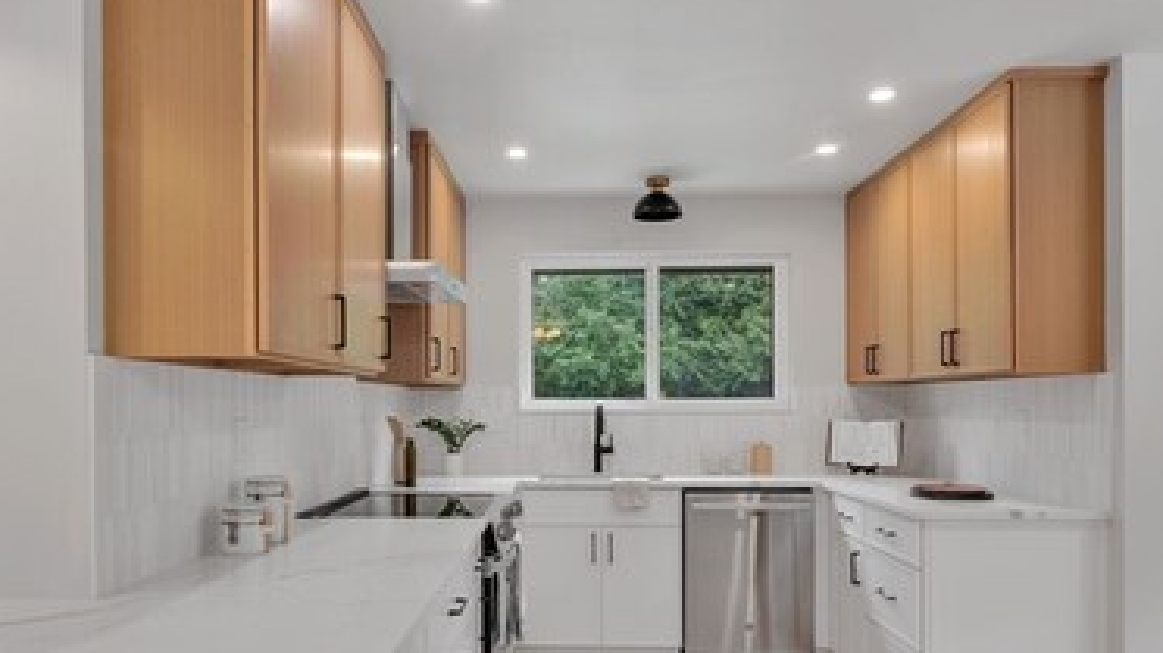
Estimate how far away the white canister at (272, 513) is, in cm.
241.4
